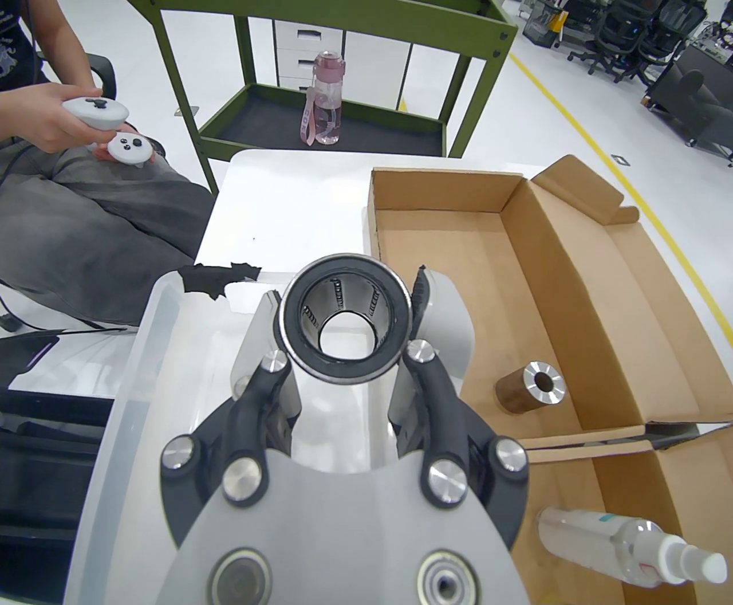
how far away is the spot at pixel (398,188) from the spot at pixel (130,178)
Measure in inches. 19.5 inches.
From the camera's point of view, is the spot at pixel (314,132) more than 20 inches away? Yes.
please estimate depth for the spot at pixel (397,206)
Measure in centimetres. 40.2 centimetres.
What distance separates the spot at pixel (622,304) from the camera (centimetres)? 30.0 centimetres.
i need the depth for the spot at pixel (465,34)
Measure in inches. 16.3 inches.
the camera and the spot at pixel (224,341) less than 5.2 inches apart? No.
